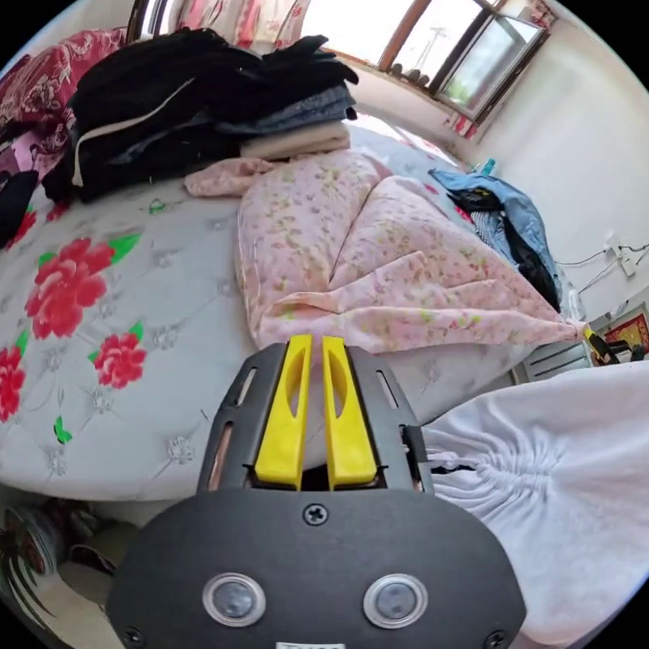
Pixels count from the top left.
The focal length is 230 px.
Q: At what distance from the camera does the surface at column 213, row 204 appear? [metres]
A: 0.370
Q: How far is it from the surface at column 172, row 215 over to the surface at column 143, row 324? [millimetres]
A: 220
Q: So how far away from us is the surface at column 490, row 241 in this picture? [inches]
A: 27.8
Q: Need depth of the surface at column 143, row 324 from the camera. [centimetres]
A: 23.8
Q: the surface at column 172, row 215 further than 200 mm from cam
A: yes
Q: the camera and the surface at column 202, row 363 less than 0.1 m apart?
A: no
